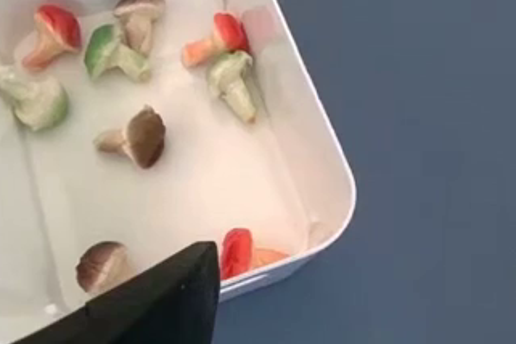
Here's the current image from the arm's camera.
| the white tray at (x=258, y=177) forward distance from tips along the approach axis | 16.1 centimeters |
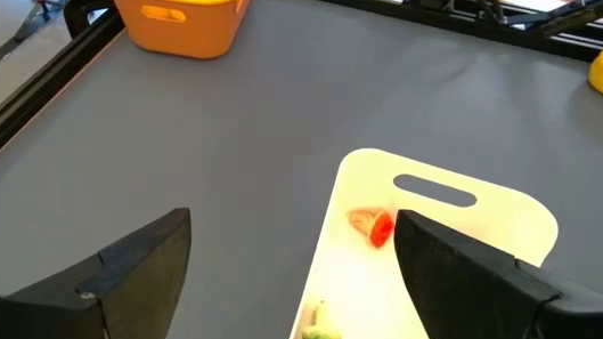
| the orange basket at (x=196, y=38) forward distance from tips along the approach axis | 33.3 centimeters |
